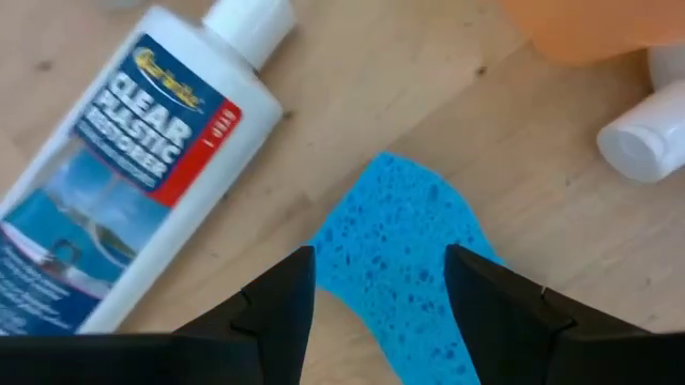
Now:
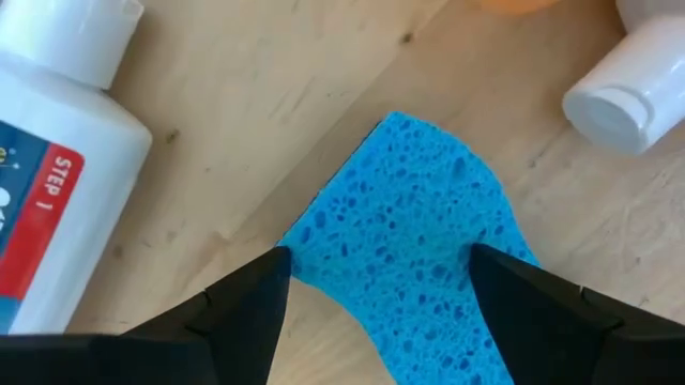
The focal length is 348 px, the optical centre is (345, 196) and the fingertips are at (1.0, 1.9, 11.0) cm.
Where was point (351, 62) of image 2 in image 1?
[435, 83]
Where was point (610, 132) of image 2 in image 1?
[634, 159]
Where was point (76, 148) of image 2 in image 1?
[239, 105]
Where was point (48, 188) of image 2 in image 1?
[214, 131]
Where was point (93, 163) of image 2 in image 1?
[246, 119]
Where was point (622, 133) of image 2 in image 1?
[643, 160]
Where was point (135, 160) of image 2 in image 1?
[269, 125]
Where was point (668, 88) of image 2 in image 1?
[684, 131]
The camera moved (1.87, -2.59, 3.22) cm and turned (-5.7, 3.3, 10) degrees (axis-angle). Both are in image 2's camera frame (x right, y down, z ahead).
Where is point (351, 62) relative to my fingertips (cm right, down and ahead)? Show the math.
In image 1: (435, 83)
Lens distortion: small
With the camera's turn undone = (435, 83) rotated by (5.7, -3.3, -10) degrees = (393, 32)
Disparity in x = 393 - 351 = 42 px
Pixels from centre = 393 - 345 = 48 px
Depth = (focal length × move right - pixels from centre × move ahead) / disparity = (348 × 1.87 - 48 × 3.22) / 42 = (650.76 - 154.56) / 42 = 496.2 / 42 = 11.8 cm
Right of the camera = (x - centre x) × depth / focal length = (351 - 345) × 11.8 / 348 = 0.2 cm
Down from the camera = (y - centre y) × depth / focal length = (62 - 196) × 11.8 / 348 = -4.5 cm
From the fingertips = (right, down, depth) - fingertips = (0.2, -4.5, 11.8) - (1.0, 1.9, 11.0) = (-0.8, -6.4, 0.8) cm
Between the fingers? no
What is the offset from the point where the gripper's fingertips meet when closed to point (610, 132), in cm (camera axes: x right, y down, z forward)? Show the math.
In image 1: (634, 159)
Lens distortion: small
With the camera's turn undone = (634, 159) rotated by (5.7, -3.3, -10) degrees = (594, 79)
Disparity in y = 79 - 132 = -53 px
Pixels from centre = 79 - 196 = -117 px
Depth = (focal length × move down - pixels from centre × move ahead) / disparity = (348 × (-2.59) - (-117) × 3.22) / (-53) = (-901.32 - (-376.74)) / (-53) = -524.58 / (-53) = 9.9 cm
Right of the camera = (x - centre x) × depth / focal length = (610 - 345) × 9.9 / 348 = 7.5 cm
Down from the camera = (y - centre y) × depth / focal length = (132 - 196) × 9.9 / 348 = -1.8 cm
From the fingertips = (right, down, depth) - fingertips = (7.5, -1.8, 9.9) - (1.0, 1.9, 11.0) = (6.5, -3.7, -1.1) cm
Between the fingers? no
